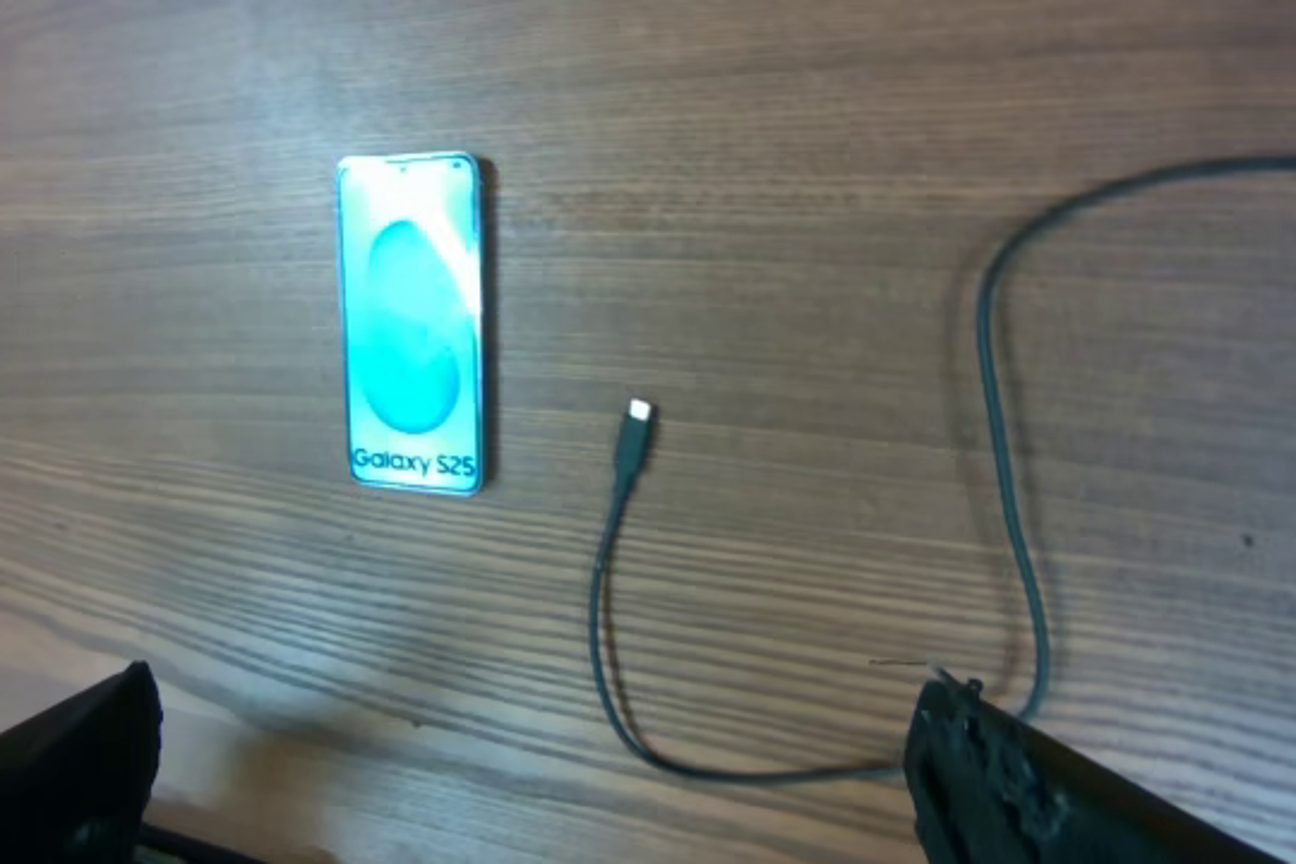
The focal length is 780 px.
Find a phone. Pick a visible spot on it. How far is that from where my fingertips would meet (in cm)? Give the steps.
Where the fingertips would meet: pixel (532, 716), depth ≈ 9.5 cm
Phone: pixel (411, 217), depth ≈ 33.9 cm
Forward = object depth - fingertip depth = 33.9 - 9.5 = 24.4 cm
Right of the fingertips ≈ -5.3 cm
Down from the fingertips ≈ -12.8 cm
Total distance = √(forward² + right² + down²) = √(24.4² + (-5.3)² + (-12.8)²) = 28.1 cm
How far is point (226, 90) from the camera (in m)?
0.371
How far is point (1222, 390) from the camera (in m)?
0.254
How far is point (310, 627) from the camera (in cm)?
40.3
